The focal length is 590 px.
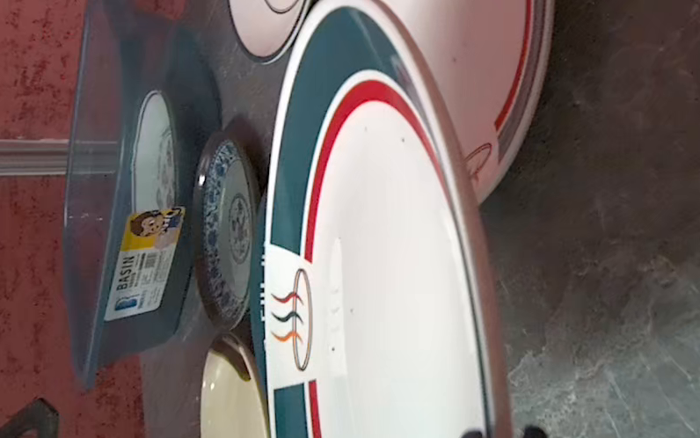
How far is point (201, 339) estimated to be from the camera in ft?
2.125

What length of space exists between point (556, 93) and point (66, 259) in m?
0.725

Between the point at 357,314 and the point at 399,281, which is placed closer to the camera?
the point at 399,281

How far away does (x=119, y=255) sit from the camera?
598mm

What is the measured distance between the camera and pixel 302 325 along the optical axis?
0.231 metres

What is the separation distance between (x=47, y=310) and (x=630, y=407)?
34.37 inches

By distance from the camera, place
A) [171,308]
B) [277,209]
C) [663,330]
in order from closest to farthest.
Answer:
[663,330], [277,209], [171,308]

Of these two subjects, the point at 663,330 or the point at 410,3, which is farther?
the point at 410,3

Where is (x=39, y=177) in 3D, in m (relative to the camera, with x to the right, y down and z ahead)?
(-0.428, -0.066, 0.981)

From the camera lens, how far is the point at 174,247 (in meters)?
0.629

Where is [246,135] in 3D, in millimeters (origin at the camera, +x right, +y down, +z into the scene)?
(-81, -68, 528)

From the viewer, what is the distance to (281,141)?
222 millimetres

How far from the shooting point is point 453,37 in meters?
0.271

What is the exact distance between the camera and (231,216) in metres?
0.552

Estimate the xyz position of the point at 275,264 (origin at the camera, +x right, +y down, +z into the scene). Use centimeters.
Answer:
(-2.6, 1.5, 24.5)

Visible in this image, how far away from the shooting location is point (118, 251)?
590 millimetres

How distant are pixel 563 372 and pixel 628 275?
0.050 metres

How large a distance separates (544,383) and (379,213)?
0.378ft

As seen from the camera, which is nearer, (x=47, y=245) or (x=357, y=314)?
(x=357, y=314)

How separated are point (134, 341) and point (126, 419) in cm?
26.5

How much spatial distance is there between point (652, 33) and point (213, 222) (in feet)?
1.529

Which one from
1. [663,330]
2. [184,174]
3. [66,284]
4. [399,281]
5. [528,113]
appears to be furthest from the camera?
[66,284]

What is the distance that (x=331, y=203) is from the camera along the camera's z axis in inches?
8.05
